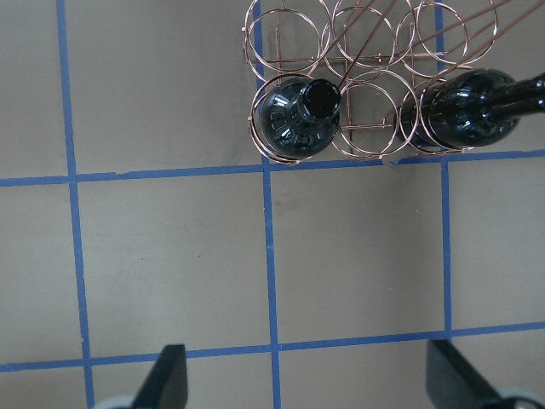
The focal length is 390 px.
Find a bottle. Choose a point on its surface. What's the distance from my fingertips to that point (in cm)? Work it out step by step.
Where the fingertips would meet: at (304, 350), depth ≈ 16.0 cm
Bottle: at (301, 106), depth ≈ 25.8 cm
Forward = object depth - fingertip depth = 25.8 - 16.0 = 9.8 cm
Right of the fingertips ≈ 0.5 cm
Down from the fingertips ≈ -12.2 cm
Straight-line distance = √(forward² + right² + down²) = √(9.8² + 0.5² + (-12.2)²) = 15.7 cm
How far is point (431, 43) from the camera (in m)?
0.519
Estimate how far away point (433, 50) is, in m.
0.519
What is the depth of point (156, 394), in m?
0.110
